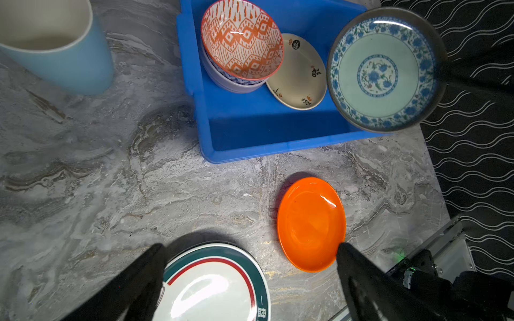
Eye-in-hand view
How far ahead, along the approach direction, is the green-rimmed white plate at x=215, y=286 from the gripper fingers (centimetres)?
8.5 cm
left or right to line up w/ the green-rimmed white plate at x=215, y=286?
Left
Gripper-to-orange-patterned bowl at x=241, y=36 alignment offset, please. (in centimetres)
Left by 1.3 cm / up by 11.1 cm
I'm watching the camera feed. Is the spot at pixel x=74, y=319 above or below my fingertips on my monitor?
Below
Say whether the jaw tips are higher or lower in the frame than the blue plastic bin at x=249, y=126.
Lower
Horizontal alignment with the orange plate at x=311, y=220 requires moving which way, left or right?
Right
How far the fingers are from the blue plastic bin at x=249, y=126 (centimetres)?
24.6 cm
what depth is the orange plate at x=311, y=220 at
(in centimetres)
33.9 cm
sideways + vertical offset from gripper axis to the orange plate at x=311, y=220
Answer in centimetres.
Right by 11.4 cm / down by 17.4 cm
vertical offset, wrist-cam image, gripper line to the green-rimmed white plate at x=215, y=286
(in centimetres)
Down by 18.7 cm
